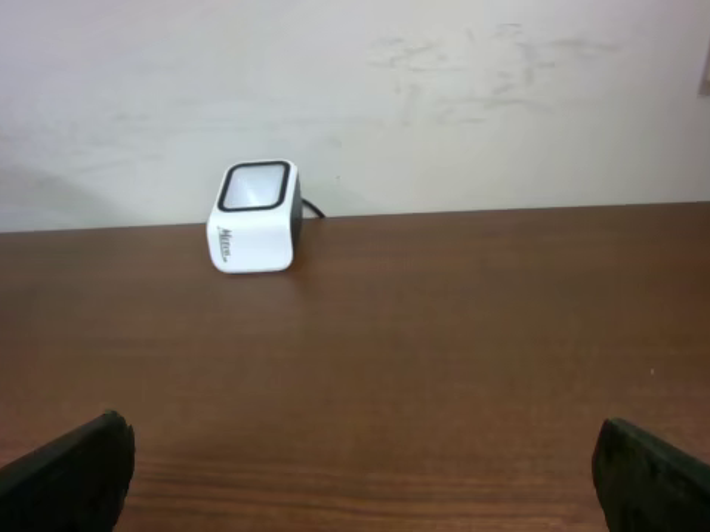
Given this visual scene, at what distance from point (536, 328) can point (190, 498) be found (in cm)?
28.4

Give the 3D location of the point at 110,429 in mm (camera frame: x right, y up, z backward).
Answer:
(-44, -30, -87)

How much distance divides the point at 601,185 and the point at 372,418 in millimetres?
433

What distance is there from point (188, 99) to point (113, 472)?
0.562 m

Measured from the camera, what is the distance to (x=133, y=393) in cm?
37.1

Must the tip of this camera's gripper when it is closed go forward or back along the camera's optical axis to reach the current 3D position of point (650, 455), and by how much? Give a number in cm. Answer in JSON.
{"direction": "back", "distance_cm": 1.8}

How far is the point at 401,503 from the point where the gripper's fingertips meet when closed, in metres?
0.203

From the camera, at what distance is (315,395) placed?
351mm

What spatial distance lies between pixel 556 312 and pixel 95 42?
57.7cm

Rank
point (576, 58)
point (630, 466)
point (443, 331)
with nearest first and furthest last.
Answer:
point (630, 466), point (443, 331), point (576, 58)

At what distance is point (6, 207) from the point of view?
68.0 cm

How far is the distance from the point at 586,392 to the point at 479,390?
72 millimetres

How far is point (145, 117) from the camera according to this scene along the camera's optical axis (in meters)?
0.592

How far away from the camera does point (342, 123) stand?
570mm

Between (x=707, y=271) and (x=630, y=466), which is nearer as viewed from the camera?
(x=630, y=466)

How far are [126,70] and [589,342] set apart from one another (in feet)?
1.875

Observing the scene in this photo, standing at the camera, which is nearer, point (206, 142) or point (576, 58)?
point (576, 58)

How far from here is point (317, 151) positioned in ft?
1.942

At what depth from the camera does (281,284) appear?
0.497m

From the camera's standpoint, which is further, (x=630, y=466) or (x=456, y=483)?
(x=456, y=483)

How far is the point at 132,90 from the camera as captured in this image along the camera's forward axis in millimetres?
576

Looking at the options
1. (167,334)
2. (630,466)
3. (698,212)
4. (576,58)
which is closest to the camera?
(630,466)

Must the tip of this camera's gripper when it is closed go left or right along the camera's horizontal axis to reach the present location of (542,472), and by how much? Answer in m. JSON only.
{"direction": "right", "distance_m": 0.109}

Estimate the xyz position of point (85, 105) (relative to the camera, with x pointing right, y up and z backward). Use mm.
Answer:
(-333, 198, -591)

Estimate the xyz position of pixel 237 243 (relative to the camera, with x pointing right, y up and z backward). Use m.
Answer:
(-0.122, 0.024, -0.501)

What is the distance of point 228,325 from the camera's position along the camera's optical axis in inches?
17.36

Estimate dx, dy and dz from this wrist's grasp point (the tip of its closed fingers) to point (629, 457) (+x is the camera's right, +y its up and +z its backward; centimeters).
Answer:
(4.7, 0.1, 1.3)
